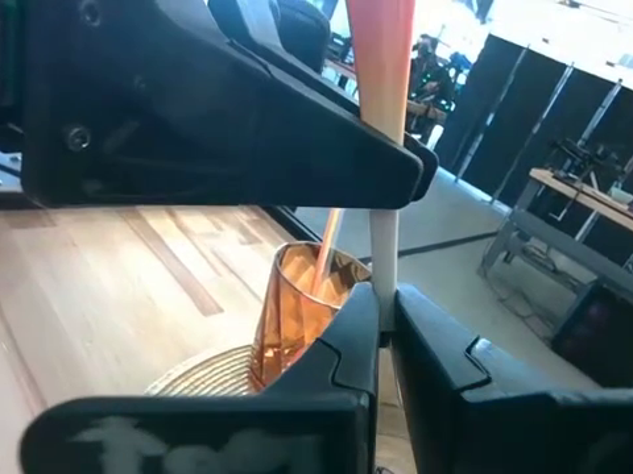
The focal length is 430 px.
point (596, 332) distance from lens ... 213.4 centimeters
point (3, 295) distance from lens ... 35.9 centimeters
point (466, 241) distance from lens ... 338.3 centimeters
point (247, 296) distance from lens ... 46.8 centimeters
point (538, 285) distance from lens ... 310.4 centimeters
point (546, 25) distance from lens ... 385.5 centimeters
